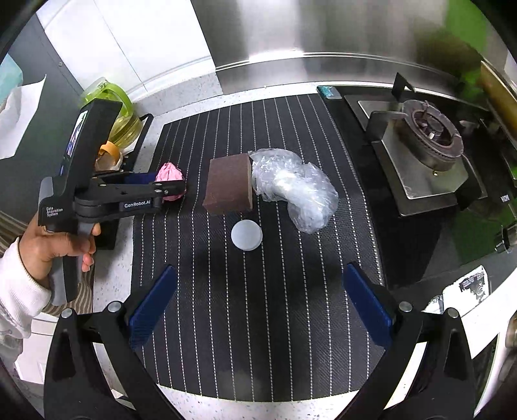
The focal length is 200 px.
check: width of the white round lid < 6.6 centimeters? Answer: yes
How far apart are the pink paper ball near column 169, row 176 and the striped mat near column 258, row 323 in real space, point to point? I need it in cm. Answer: 19.8 centimeters
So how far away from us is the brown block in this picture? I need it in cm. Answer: 21.2 centimeters
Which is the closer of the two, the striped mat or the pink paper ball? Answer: the striped mat
